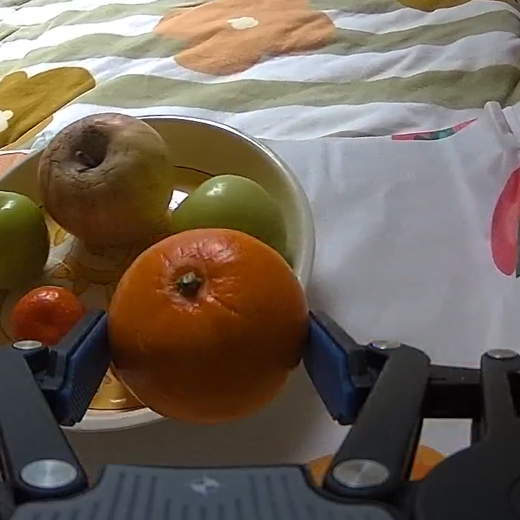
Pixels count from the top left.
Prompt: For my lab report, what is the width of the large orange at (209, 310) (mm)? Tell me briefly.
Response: Best guess: 49 mm.

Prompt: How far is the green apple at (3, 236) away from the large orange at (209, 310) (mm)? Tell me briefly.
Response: 175 mm

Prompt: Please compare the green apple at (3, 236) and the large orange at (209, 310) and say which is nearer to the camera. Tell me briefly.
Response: Looks like the large orange.

